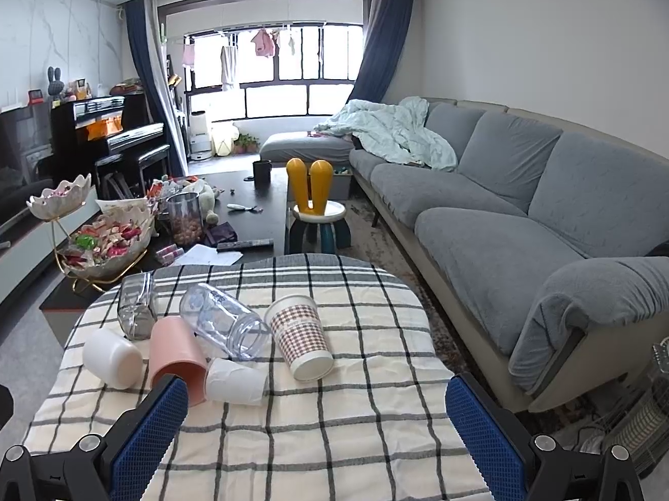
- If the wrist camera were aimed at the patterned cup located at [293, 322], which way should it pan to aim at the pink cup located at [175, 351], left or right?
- Left
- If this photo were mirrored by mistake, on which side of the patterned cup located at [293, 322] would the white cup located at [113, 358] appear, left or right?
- Right
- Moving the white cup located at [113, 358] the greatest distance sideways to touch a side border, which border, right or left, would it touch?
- Right
